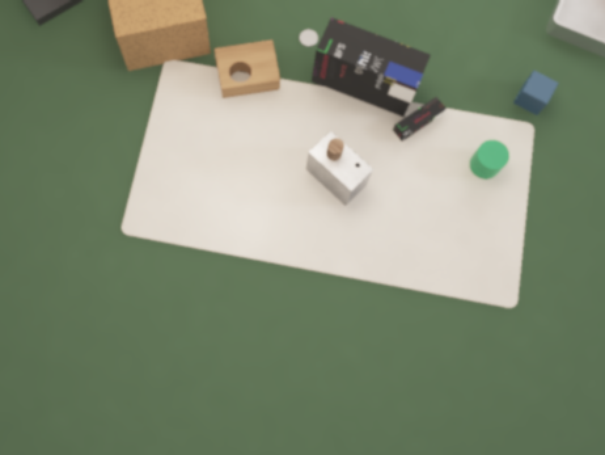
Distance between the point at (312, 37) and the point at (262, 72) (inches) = 3.7 inches
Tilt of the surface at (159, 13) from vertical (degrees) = 90°
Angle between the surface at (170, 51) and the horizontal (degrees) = 90°
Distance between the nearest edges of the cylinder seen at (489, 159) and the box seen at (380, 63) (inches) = 3.7 inches
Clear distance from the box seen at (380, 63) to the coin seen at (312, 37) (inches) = 0.7 inches
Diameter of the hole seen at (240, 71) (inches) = 1.1 inches
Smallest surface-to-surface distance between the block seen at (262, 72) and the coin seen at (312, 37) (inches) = 1.5 inches
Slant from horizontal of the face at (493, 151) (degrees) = 0°
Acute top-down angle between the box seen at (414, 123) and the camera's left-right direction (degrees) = 36°
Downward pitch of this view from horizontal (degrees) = 73°
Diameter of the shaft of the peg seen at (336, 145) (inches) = 0.7 inches
